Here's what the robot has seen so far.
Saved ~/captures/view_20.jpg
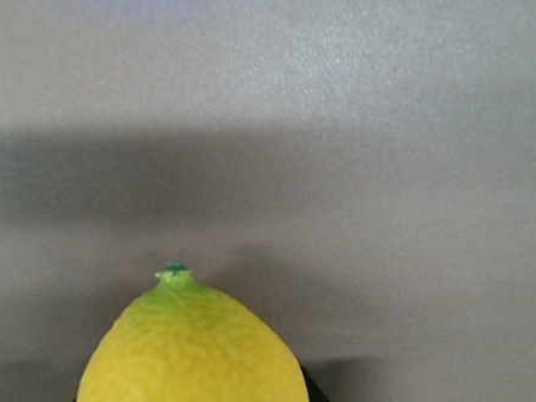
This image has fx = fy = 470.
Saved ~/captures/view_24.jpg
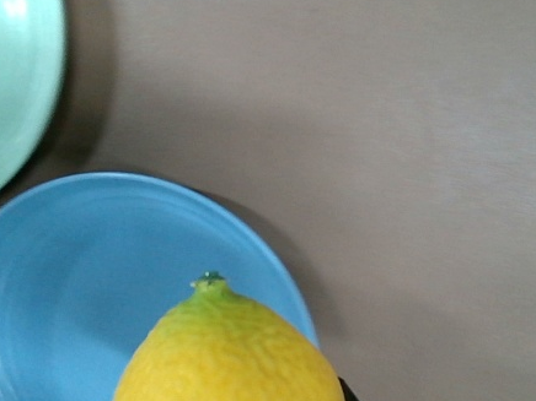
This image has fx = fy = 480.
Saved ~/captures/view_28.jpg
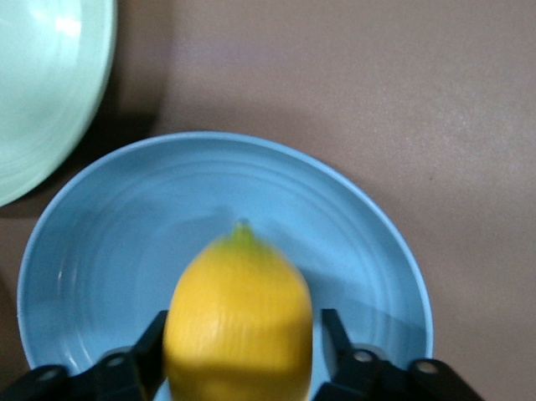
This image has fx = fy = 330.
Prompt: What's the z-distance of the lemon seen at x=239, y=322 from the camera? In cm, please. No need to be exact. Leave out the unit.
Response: 11

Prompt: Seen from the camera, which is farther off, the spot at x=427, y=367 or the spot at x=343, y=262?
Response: spot at x=343, y=262

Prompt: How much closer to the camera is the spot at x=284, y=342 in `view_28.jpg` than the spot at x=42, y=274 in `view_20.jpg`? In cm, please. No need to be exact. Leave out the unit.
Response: 3

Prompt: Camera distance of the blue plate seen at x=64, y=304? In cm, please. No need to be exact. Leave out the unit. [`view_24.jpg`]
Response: 25

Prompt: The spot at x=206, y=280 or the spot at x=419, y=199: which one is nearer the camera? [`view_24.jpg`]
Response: spot at x=206, y=280

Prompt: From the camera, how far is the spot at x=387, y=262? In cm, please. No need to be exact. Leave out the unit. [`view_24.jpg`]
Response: 24

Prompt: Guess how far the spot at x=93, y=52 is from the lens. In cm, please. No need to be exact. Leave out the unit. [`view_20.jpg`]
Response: 13

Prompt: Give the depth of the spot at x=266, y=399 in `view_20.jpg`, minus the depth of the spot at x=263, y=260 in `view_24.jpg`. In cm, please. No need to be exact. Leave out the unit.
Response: -12

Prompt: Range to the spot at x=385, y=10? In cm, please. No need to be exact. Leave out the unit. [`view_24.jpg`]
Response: 22

